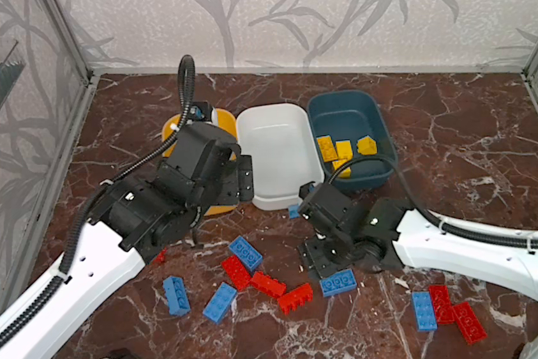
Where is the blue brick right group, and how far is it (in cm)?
(424, 308), 83.9 cm
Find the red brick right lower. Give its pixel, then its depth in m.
(471, 328), 0.813 m
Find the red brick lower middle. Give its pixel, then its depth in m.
(295, 299), 0.836 m
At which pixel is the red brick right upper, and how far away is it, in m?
(443, 303), 0.840 m
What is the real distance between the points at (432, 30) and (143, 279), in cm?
87.7
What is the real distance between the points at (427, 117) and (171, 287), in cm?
69.1
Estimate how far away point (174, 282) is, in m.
0.855
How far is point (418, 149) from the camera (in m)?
1.077
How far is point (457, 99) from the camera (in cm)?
117.7
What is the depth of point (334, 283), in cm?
86.0
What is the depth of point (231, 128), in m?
1.044
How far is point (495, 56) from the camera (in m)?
1.252
